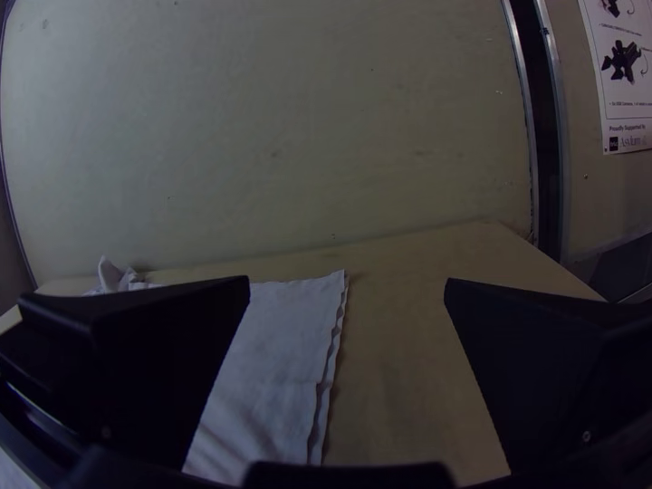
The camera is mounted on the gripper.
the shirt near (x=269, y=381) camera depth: 10.7 in
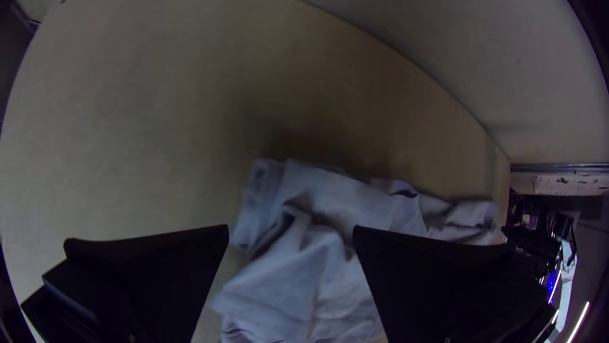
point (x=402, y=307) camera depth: 2.4 in
